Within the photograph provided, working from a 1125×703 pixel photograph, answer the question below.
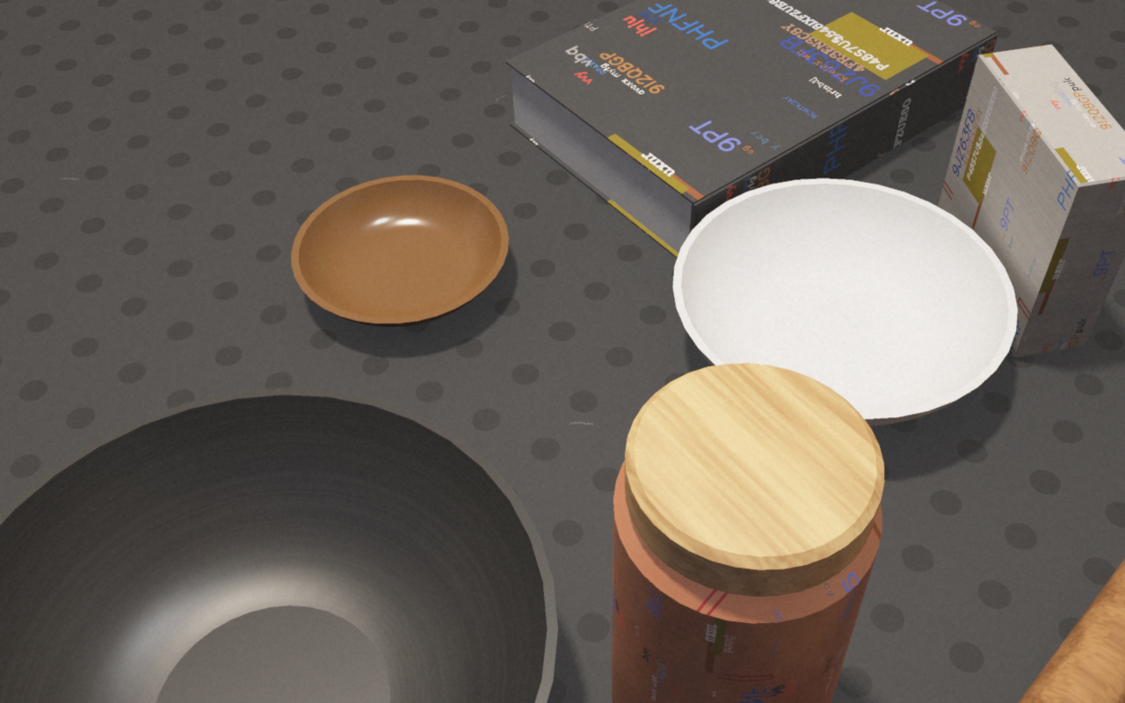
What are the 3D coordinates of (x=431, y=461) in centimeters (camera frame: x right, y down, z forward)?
(-4.2, 3.5, 38.0)

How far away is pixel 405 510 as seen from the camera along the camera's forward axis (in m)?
0.389

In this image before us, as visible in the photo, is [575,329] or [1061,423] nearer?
[1061,423]

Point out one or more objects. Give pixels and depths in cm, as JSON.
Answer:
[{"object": "jar", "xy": [742, 539], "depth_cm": 25.5}, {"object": "bowl", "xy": [400, 250], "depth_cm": 50.0}]

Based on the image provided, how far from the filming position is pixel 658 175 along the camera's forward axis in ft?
1.575

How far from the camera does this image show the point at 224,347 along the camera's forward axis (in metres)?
0.472

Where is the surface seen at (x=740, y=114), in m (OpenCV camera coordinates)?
(0.075, -0.100, 0.505)

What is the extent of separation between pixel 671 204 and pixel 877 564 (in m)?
0.169

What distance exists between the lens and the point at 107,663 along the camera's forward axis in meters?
0.370

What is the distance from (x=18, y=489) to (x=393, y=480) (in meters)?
0.145

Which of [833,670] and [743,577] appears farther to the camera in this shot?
[833,670]

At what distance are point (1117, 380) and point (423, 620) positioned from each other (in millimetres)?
272

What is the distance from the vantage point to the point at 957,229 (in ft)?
1.515

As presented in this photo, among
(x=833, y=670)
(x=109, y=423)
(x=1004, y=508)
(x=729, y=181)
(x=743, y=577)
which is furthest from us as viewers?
(x=729, y=181)

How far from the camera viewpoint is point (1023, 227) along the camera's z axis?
1.419 feet

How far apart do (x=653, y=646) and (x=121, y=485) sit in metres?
0.189

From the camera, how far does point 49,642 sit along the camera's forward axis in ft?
1.190

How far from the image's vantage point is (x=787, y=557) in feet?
0.828
